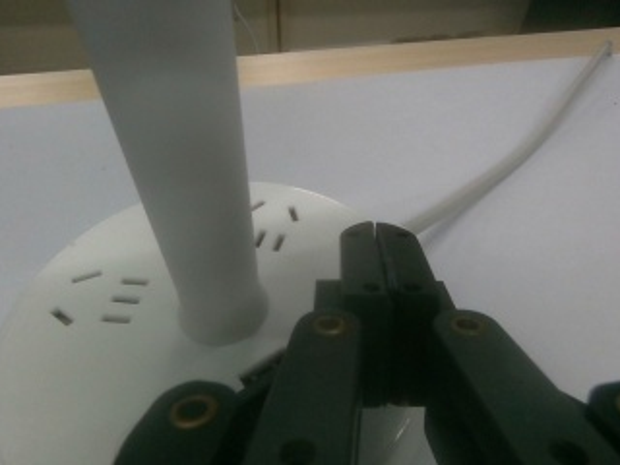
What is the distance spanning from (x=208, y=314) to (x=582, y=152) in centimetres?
22.5

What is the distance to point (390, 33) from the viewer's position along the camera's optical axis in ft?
4.527

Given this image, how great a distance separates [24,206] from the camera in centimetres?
19.3

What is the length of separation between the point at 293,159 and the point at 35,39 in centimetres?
121.7

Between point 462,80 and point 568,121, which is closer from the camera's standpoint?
point 568,121

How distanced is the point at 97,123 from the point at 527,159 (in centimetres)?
23.9

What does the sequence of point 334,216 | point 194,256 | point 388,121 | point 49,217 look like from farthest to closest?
point 388,121 → point 49,217 → point 334,216 → point 194,256

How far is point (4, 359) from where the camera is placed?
0.106 m

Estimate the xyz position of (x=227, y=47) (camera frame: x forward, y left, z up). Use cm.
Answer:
(6.8, 1.3, 3.0)

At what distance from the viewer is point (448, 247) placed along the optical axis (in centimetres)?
17.5

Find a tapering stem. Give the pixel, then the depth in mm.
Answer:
(185,175), 76 mm

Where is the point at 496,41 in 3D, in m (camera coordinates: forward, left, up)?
(0.384, -0.176, 0.180)

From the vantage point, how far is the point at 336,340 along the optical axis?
6.4 cm

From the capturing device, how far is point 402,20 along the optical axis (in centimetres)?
135.7

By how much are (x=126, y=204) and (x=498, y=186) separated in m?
0.177

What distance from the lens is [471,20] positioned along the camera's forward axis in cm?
141.6

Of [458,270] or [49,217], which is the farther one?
[49,217]

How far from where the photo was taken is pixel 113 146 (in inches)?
8.89
